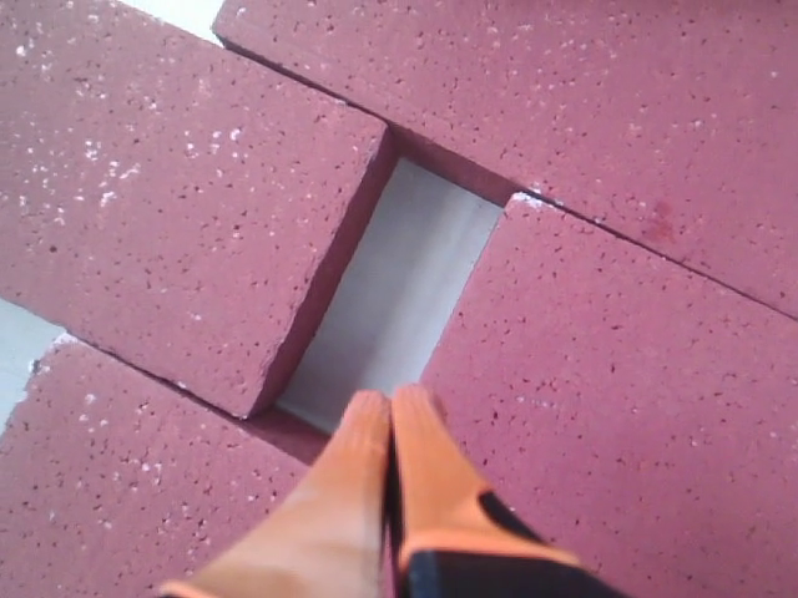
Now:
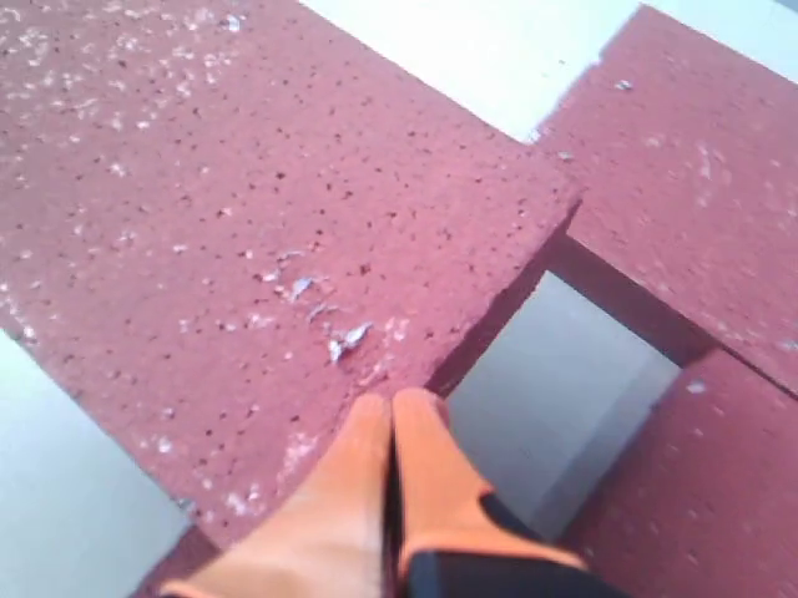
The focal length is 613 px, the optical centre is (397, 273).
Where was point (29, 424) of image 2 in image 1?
out of view
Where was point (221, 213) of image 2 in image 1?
out of view
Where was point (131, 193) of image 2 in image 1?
out of view
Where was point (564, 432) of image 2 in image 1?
out of view
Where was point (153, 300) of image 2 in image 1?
out of view
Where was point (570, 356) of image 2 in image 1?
out of view
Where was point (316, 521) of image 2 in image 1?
on the gripper
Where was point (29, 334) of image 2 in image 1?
out of view
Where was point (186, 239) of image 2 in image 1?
out of view
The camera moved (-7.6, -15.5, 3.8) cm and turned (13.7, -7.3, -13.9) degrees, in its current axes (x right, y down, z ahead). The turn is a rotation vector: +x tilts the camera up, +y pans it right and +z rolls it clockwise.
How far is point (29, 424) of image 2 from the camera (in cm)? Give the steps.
Match in image 1: out of view, so can't triangulate
Depth by eye ~ 30.0 cm
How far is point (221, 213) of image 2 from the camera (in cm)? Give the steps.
Match in image 1: out of view, so can't triangulate
Depth by eye ~ 14.6 cm
